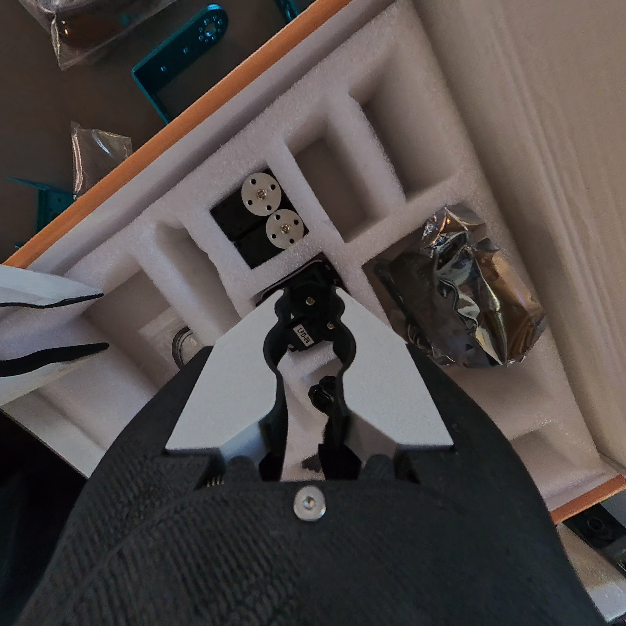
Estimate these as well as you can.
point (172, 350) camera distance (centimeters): 21.9
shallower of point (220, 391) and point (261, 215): point (220, 391)
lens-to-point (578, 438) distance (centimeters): 18.3
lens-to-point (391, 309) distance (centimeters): 20.5
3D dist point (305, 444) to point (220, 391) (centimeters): 12.8
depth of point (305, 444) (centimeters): 18.5
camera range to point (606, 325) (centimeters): 14.7
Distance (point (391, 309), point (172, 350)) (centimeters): 17.6
